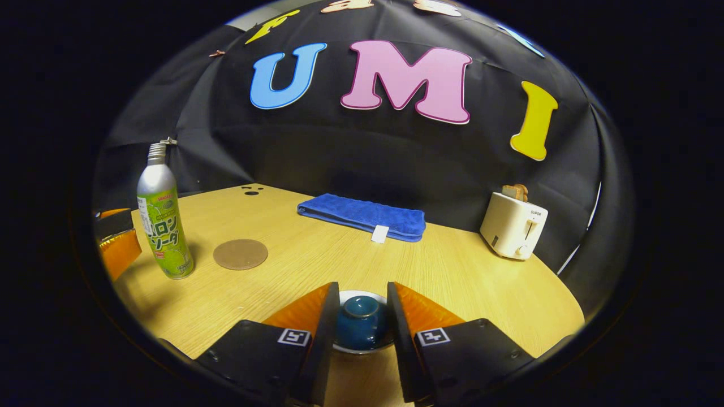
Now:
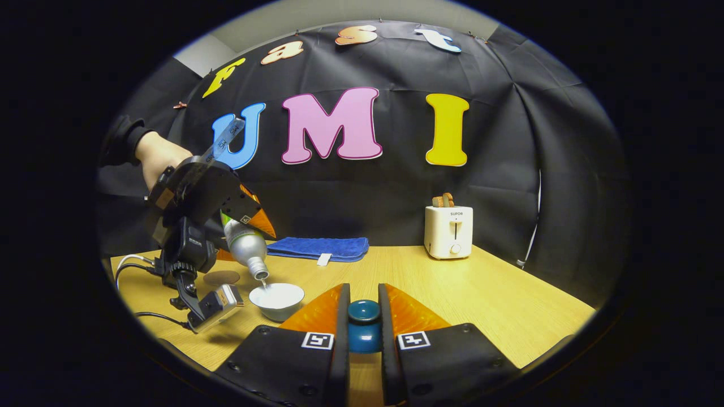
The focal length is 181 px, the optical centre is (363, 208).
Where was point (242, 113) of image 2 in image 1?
[294, 52]
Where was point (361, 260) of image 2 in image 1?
[421, 241]
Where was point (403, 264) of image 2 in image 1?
[468, 255]
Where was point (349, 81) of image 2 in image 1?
[435, 41]
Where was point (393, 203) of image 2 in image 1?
[463, 181]
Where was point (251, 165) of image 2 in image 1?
[298, 104]
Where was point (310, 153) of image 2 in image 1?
[380, 100]
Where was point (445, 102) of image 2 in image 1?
[539, 94]
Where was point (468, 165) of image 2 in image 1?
[544, 163]
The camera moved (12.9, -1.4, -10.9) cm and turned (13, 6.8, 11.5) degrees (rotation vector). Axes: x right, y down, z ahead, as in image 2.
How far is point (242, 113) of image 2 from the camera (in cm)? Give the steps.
Same point in image 1: (294, 52)
Lens distortion: too large to triangulate
Depth: about 57.0 cm
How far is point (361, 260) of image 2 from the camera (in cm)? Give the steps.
Same point in image 1: (421, 241)
Lens distortion: too large to triangulate
Depth: about 54.6 cm
